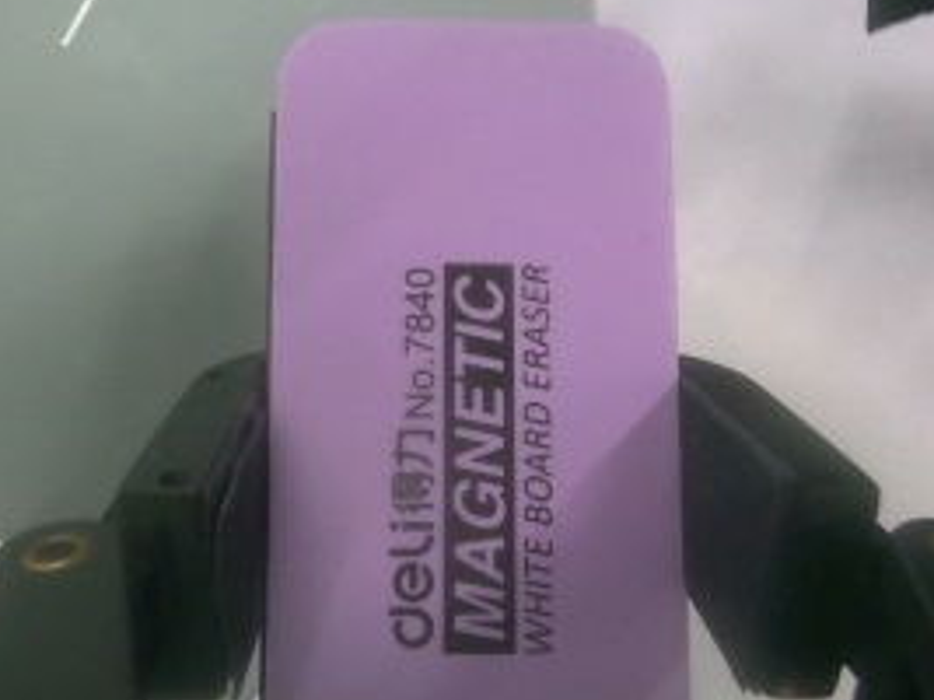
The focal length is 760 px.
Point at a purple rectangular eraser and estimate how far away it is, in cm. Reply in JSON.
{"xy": [477, 586], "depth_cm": 7.9}
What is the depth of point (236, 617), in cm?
7.2
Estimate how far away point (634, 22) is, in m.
0.37
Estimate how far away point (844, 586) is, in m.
0.07
